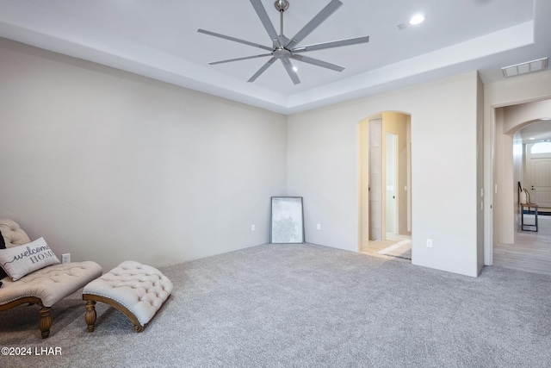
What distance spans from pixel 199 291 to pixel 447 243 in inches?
137

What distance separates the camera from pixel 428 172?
414cm

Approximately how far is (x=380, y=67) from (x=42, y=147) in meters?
4.64

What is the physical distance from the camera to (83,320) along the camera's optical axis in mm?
2596

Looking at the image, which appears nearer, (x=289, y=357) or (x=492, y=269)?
(x=289, y=357)

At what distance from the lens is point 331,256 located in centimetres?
477

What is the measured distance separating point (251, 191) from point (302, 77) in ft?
7.66

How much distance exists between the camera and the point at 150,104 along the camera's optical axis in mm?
4066

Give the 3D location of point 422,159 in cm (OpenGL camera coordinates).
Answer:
(224, 37, -419)

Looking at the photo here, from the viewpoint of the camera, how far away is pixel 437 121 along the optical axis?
4.05 metres

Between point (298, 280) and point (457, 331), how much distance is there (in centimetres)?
178

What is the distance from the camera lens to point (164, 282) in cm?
297

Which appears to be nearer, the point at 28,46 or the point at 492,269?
the point at 28,46

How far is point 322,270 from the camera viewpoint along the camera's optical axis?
404 centimetres

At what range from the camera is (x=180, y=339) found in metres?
2.30

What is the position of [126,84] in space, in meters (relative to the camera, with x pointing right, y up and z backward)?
(-2.08, 1.38, -3.83)

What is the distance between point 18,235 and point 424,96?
5.42m

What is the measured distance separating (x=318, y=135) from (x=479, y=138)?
2.69m

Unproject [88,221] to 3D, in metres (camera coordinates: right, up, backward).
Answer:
(-2.39, -0.47, -3.50)

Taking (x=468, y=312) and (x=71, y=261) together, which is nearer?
(x=468, y=312)

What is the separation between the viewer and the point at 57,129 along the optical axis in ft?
10.7

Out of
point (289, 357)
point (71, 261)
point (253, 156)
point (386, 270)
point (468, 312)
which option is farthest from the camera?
point (253, 156)

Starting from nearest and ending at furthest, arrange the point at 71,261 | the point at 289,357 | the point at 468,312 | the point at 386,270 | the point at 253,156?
the point at 289,357
the point at 468,312
the point at 71,261
the point at 386,270
the point at 253,156
